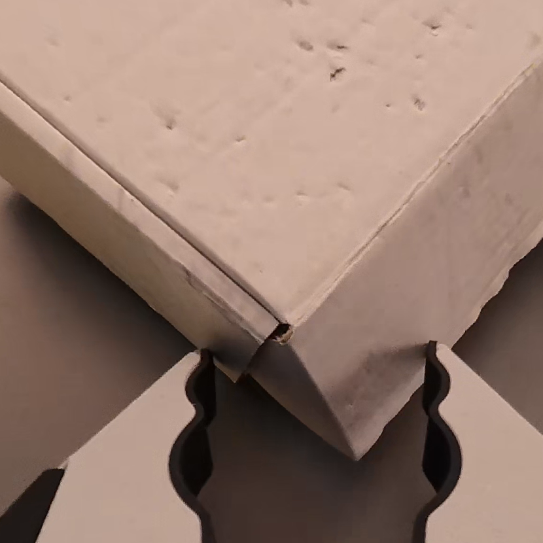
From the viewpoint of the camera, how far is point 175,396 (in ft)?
0.360

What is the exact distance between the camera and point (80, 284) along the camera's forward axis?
0.175m

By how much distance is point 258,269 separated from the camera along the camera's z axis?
4.64 inches

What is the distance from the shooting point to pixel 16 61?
13.3 cm

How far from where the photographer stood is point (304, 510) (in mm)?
147

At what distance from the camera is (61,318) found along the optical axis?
6.64 inches

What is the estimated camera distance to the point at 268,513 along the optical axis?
14.6 cm

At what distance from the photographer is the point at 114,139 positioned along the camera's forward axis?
128 millimetres
